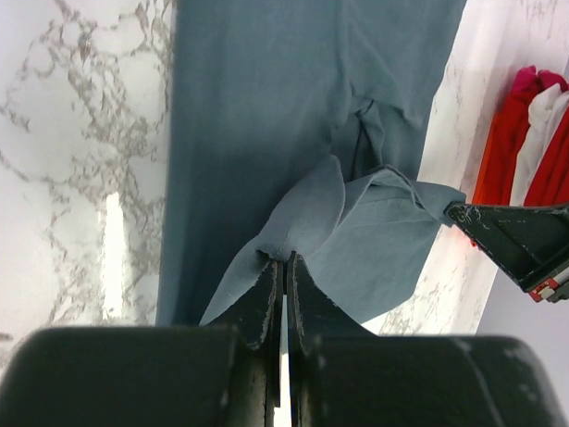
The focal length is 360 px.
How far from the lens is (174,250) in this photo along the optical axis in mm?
207

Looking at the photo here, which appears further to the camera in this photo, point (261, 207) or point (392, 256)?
point (392, 256)

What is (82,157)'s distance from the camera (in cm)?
16.6

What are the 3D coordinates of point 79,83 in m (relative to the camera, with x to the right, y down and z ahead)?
(-0.088, -0.056, 0.156)

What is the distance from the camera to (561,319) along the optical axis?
0.656 metres

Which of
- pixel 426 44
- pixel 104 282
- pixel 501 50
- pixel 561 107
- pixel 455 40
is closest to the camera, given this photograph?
pixel 104 282

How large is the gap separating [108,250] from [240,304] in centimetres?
12.2

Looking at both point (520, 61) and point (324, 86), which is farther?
point (520, 61)

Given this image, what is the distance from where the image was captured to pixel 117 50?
0.162 meters

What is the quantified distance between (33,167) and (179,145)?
0.214ft

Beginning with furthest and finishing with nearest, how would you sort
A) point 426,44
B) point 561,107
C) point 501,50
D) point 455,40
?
point 501,50 → point 561,107 → point 455,40 → point 426,44

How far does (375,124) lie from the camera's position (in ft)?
0.894

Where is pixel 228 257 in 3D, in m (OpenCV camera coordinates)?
(-0.035, 0.028, 0.226)

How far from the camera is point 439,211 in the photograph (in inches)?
12.04

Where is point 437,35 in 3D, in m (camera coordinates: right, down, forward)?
(0.125, -0.146, 0.294)

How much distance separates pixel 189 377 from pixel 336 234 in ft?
0.756

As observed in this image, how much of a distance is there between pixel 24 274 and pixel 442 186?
0.967 ft

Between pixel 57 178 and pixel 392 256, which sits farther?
pixel 392 256

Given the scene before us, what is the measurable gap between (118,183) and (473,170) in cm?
43.0

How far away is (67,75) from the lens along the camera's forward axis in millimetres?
153

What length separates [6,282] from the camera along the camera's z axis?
0.161 meters

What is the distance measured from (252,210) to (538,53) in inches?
19.43

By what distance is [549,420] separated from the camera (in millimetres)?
30
